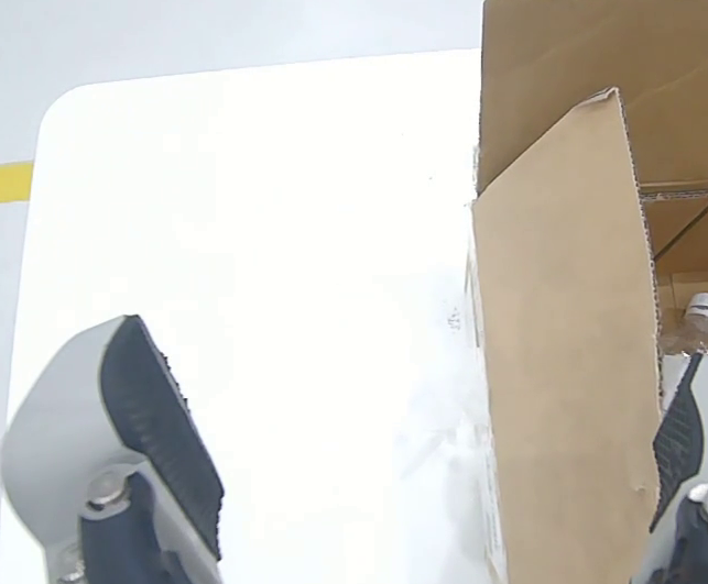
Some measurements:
the spot at (365, 530) or the spot at (531, 53) nearer to camera
The spot at (531, 53).
Could you work out the distance between the spot at (583, 453) and the spot at (282, 392)? Answer in centimetres.
30.4 centimeters.
Guess how far the spot at (248, 442) is from the lens. Answer in centimetres.
45.5 centimeters.
Is the spot at (282, 392) located more distant from the camera compared to the spot at (515, 489)?
Yes.
